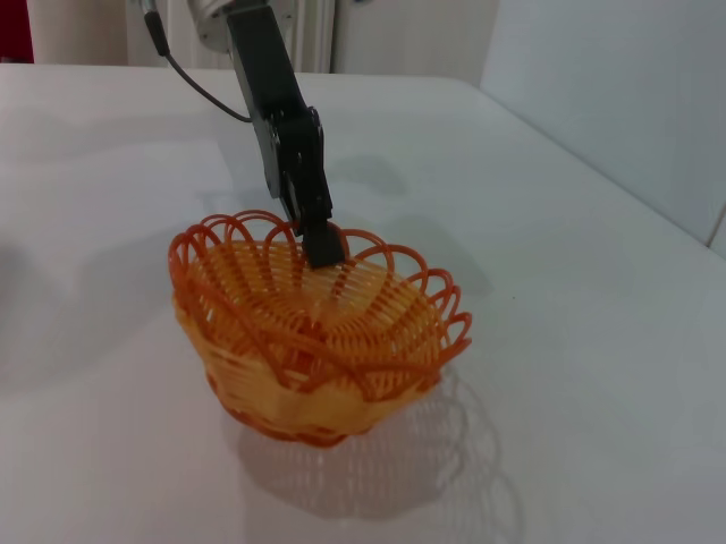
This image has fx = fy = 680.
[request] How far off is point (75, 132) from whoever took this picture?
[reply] About 58.5 cm
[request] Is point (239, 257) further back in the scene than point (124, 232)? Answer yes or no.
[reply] No
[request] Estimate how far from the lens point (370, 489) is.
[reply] About 29.3 cm
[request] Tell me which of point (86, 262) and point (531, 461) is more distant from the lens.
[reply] Point (86, 262)
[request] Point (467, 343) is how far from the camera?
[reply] About 36.6 cm
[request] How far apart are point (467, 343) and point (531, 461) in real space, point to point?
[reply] About 7.2 cm
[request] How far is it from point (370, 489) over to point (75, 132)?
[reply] About 43.8 cm
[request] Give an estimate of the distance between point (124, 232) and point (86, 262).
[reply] About 4.1 cm
